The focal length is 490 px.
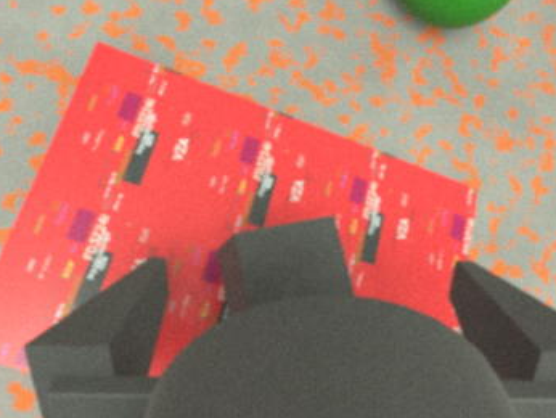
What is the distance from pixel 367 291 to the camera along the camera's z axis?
0.692 feet

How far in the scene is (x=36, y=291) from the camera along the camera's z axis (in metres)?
0.175

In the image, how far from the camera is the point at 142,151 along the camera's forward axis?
19.7 centimetres

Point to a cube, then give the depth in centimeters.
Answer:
[283,264], 16.5 centimeters

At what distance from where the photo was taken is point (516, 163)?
0.270 metres

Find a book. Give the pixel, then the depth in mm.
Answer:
[196, 188], 200 mm

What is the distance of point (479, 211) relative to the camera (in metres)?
0.255

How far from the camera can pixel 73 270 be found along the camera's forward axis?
18.0cm
